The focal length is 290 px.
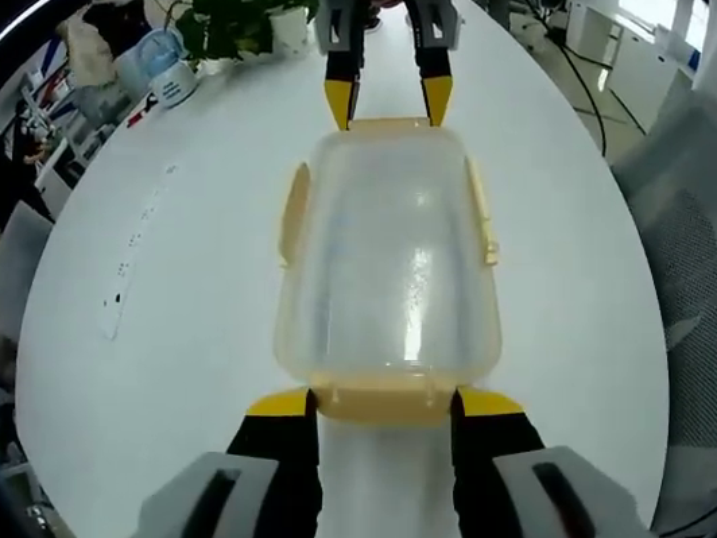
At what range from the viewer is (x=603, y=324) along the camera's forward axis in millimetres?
163

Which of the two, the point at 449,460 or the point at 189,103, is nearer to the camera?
the point at 449,460

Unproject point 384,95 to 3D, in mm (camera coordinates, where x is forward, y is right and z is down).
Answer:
(335, 31, -235)

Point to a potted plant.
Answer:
(243, 2)

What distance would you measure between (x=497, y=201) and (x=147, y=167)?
1.755ft

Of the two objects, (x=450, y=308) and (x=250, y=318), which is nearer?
(x=450, y=308)

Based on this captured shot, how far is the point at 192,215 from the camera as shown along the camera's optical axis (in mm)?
288

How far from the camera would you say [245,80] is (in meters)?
0.455

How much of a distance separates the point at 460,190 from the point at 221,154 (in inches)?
12.11

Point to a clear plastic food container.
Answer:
(387,258)

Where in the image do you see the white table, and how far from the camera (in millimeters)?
(177,285), 248 millimeters

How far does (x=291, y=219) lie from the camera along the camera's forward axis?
152mm

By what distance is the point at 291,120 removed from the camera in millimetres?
338

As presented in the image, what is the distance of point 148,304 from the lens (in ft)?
0.802

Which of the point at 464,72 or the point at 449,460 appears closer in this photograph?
the point at 449,460

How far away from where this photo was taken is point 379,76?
36.5cm

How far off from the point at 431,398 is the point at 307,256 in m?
0.149

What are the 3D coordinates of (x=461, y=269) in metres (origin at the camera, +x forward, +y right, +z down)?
(0.198, 0.075, 0.000)

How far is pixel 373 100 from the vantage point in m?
0.331

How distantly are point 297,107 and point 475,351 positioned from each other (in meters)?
0.375
